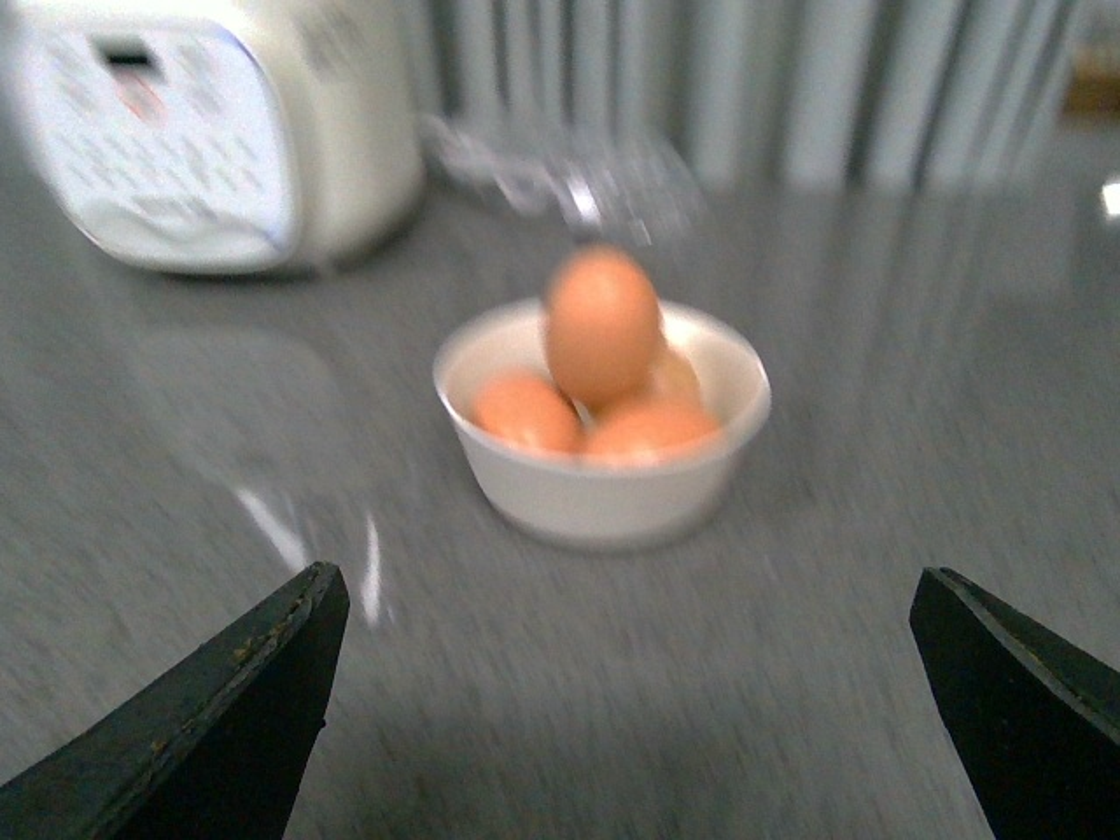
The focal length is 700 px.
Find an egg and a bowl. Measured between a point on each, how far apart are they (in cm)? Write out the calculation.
Egg: pixel (604, 340), depth ~ 23.2 cm
Bowl: pixel (569, 503), depth ~ 22.4 cm
Offset across the image ~ 5.4 cm
Depth offset = 23.2 - 22.4 = 0.8 cm
Straight-line distance = sqrt(offset across the image**2 + depth offset**2) = sqrt(5.4**2 + 0.8**2) = 5.5 cm
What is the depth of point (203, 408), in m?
0.327
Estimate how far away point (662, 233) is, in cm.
52.5
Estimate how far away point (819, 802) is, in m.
0.173
